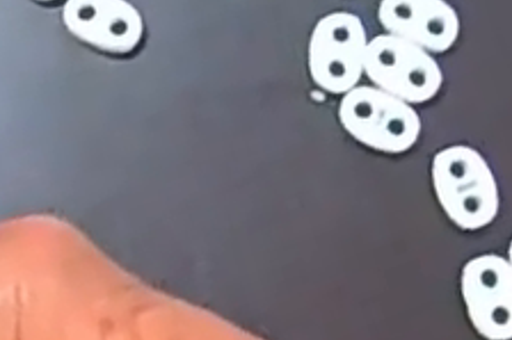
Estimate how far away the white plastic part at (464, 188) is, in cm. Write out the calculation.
Edges: (464, 146), (464, 231)
Physical span: about 2.4 cm
Apparent span = 231 - 146 = 85 px
Focal length: about 1400 px
Distance = focal length * physical span / apparent span = 1400 * 2.4 / 85 = 39.5 cm
